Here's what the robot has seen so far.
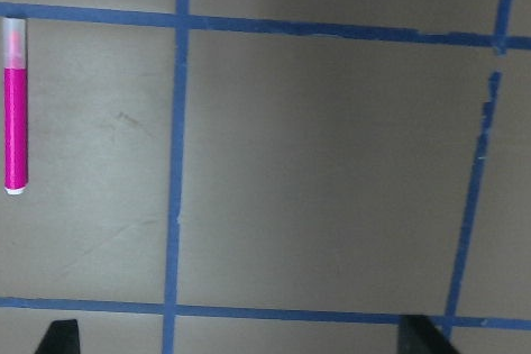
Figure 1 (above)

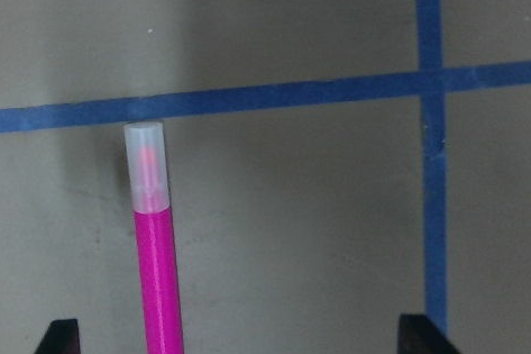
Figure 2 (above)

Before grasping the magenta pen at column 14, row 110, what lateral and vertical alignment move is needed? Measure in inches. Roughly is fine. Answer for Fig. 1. Move 6 in left and 2 in up.
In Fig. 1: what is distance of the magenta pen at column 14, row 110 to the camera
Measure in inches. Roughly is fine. 16 in, roughly.
